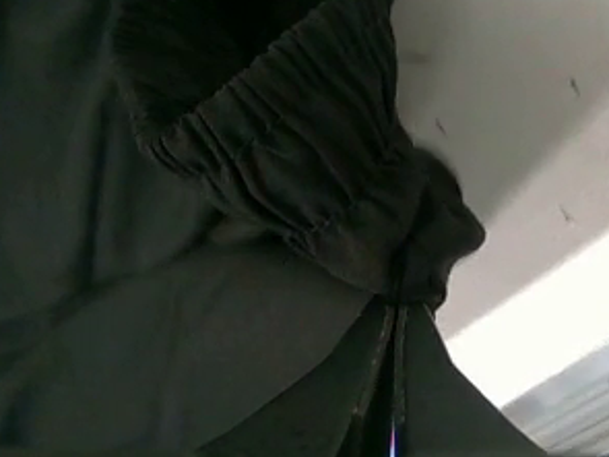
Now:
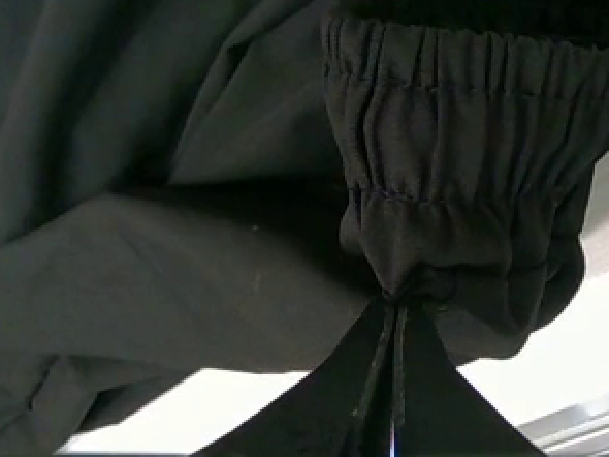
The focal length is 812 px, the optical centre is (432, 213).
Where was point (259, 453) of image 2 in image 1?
on the gripper
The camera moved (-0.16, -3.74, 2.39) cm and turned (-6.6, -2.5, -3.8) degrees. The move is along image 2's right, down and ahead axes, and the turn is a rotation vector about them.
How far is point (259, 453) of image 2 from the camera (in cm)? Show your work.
In image 1: it moves with the camera, so can't triangulate
Depth by eye ≈ 7.5 cm
